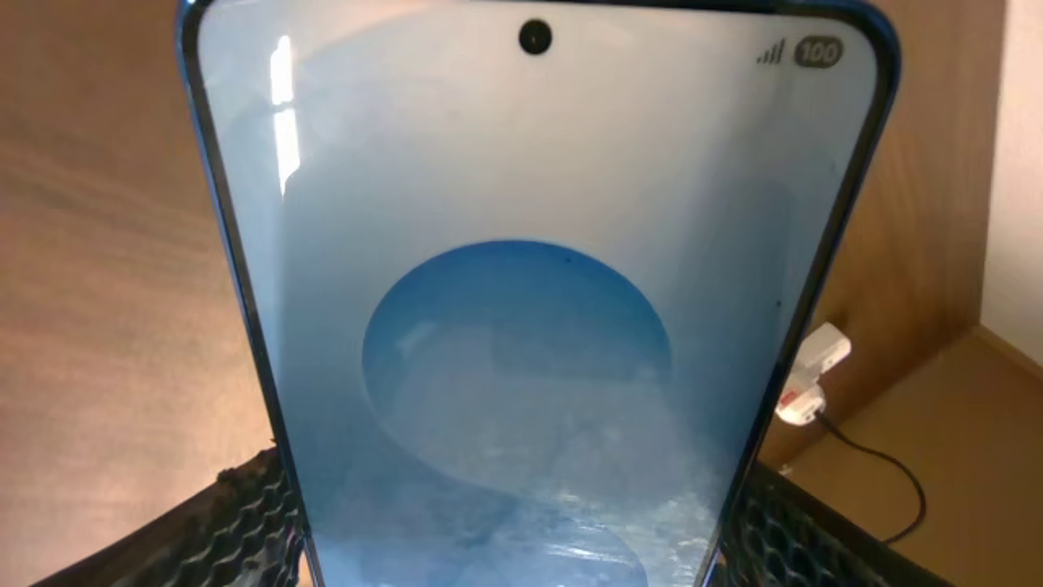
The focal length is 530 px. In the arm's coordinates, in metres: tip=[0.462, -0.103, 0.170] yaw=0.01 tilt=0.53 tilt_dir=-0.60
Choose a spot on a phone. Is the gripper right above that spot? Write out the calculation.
Phone: pixel (533, 185)
Where the gripper would land: (517, 481)
Error right in the picture ≈ 0.005 m
Error up in the picture ≈ 0.056 m
Picture right, in the arm's axes = (cos(yaw), sin(yaw)) = (cos(0.01), sin(0.01)) = (1.000, 0.010)
Picture up, in the arm's axes = (-sin(yaw), cos(yaw)) = (-0.010, 1.000)
Move = error right · picture right + error up · picture up = 0.005 · (1.000, 0.010) + 0.056 · (-0.010, 1.000) = (0.004, 0.056) m
Target = tip + move = (0.462, -0.103) + (0.004, 0.056) = (0.466, -0.047) m
Distance to move = √(0.004² + 0.056²) = 0.056 m
Lined up (within 0.02 m)? 0.056 ≥ 0.02, so no
